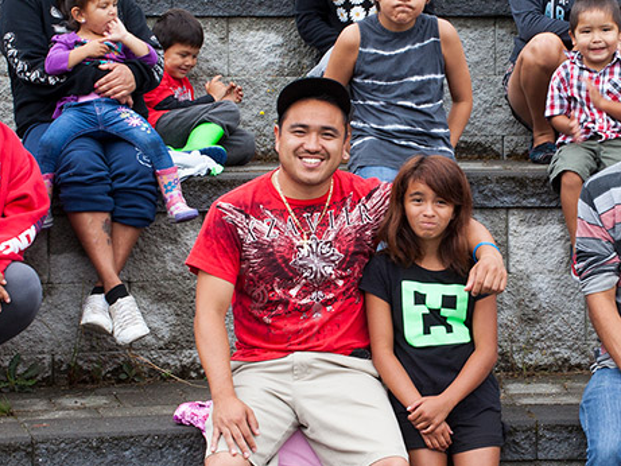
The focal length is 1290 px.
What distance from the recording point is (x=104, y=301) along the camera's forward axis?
488 centimetres

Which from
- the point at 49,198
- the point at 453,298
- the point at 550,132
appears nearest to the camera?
the point at 453,298

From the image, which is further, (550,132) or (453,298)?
(550,132)

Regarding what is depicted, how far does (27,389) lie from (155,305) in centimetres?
57

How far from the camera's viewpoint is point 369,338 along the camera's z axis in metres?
4.10

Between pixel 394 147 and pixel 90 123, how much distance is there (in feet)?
3.83

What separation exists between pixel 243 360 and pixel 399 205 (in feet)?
2.29

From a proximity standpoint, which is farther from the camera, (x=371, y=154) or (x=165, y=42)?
(x=165, y=42)

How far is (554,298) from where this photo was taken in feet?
16.7

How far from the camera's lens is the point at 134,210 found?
495cm

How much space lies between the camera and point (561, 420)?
13.4ft

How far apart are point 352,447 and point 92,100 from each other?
200 cm

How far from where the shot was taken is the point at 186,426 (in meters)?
4.06

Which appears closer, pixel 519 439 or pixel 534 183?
pixel 519 439

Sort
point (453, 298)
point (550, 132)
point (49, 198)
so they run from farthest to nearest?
1. point (550, 132)
2. point (49, 198)
3. point (453, 298)

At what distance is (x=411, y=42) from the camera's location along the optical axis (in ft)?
16.8

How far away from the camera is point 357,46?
5.13 m

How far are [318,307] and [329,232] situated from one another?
0.24 metres

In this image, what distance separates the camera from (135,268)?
5114mm

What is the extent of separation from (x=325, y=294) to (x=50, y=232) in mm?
1367

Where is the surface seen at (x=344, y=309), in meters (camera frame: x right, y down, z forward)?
(0.11, 0.24, 4.12)

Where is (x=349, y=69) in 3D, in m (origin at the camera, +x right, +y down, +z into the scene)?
(0.16, -0.65, 5.14)

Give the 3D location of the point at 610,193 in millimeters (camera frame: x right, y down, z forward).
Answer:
(967, -129, 4095)
